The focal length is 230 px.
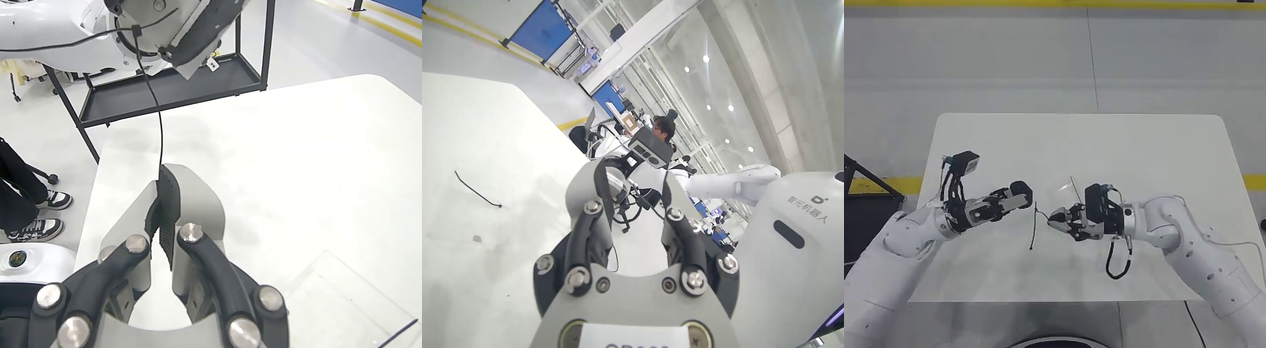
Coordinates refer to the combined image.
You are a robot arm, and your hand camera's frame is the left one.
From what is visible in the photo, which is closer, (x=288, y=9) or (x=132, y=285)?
(x=132, y=285)

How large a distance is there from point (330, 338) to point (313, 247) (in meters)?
0.09

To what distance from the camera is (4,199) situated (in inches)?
25.73

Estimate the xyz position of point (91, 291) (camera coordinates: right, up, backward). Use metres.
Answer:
(-0.034, -0.034, -0.063)

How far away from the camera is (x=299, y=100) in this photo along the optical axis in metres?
0.46

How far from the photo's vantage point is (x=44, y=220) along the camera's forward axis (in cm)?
78.4

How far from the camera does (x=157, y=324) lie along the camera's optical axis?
242mm

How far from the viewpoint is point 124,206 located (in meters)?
0.33

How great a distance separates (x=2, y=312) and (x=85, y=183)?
0.63 metres

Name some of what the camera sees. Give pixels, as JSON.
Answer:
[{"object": "black zip tie", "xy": [161, 126]}]

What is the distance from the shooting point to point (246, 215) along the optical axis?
31.9 centimetres

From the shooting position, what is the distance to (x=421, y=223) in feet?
0.99

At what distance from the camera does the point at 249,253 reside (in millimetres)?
288

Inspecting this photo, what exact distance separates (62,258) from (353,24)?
7.228 feet

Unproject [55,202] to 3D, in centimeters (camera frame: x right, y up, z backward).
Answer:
(-62.4, -12.1, -85.7)

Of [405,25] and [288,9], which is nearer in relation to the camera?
[405,25]

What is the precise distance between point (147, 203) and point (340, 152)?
350 millimetres

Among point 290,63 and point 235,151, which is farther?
point 290,63
